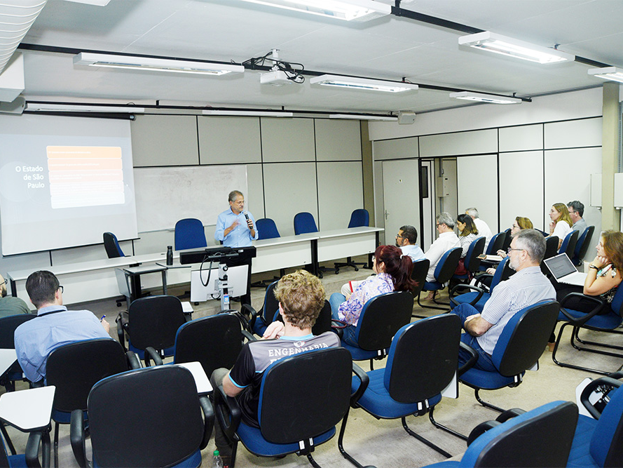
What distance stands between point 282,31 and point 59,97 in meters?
3.98

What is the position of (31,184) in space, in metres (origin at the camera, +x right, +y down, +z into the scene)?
(-3.71, -0.65, 6.23)

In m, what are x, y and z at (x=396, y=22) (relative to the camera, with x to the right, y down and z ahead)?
(0.66, -1.65, 3.69)

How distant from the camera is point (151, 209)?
753 cm

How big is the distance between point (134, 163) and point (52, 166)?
4.06 ft

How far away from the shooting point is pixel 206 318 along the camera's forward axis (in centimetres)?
297

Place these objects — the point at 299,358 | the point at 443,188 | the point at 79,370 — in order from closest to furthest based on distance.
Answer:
the point at 299,358
the point at 79,370
the point at 443,188

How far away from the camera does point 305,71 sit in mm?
5269

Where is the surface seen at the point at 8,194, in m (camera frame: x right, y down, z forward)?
(-3.92, -0.52, 6.07)

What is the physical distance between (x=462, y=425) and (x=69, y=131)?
6.10m

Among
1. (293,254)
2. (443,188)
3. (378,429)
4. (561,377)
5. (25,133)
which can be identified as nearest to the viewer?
(378,429)

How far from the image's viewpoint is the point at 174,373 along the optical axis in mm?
1945

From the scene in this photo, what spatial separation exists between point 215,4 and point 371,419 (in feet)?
9.80

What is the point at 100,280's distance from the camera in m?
6.02

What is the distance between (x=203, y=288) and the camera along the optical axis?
17.2ft

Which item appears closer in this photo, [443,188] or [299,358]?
[299,358]

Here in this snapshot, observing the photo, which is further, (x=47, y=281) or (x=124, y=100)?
(x=124, y=100)

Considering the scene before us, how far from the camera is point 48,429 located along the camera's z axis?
2.06 metres

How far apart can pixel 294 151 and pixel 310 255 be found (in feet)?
8.14

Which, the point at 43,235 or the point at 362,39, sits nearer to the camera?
the point at 362,39

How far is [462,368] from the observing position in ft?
9.13

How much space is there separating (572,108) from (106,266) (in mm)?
7172

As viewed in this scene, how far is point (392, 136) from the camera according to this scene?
10.1m
